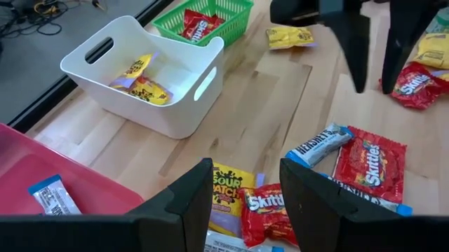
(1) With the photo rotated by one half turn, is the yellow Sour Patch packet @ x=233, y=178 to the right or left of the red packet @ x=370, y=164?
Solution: right
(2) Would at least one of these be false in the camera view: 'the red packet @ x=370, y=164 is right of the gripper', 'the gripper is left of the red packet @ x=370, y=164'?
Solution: no
